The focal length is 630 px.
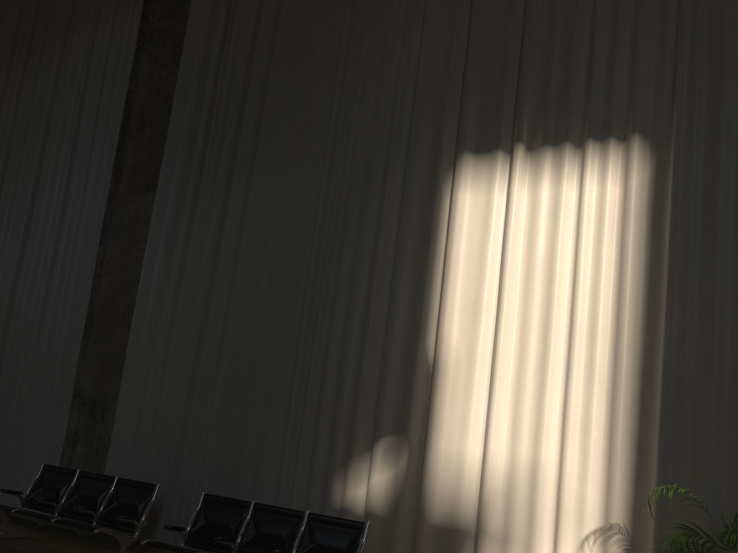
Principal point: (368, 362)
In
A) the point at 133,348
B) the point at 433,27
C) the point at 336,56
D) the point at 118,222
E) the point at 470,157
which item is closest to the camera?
the point at 470,157

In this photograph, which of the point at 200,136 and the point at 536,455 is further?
the point at 200,136

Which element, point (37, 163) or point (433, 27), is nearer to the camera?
point (433, 27)

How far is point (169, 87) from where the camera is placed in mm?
8745

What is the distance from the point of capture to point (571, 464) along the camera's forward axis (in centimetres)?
532

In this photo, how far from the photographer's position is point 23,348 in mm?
8921

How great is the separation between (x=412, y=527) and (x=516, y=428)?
4.46 ft

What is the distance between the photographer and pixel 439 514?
578cm

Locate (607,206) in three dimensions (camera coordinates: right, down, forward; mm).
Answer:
(2104, -1373, 5577)

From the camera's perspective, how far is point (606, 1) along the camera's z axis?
19.4 ft

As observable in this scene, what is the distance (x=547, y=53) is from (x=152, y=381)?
5.69m

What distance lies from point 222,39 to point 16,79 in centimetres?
432

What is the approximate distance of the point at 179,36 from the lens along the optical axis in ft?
29.0

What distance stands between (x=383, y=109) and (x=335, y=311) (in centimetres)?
227

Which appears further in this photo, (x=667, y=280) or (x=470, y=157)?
(x=470, y=157)

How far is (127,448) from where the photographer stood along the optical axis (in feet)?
25.0

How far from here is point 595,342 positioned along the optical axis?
5.41 m

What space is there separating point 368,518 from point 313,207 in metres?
3.45

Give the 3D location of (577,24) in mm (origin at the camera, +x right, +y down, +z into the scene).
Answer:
(1973, -3191, 5988)

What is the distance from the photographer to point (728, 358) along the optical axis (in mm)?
4955

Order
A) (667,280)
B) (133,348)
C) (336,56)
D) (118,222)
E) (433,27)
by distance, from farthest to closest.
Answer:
(118,222), (133,348), (336,56), (433,27), (667,280)

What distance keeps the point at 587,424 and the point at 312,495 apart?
2.76 m

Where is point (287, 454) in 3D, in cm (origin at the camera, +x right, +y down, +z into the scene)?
(-85, 96, 658)
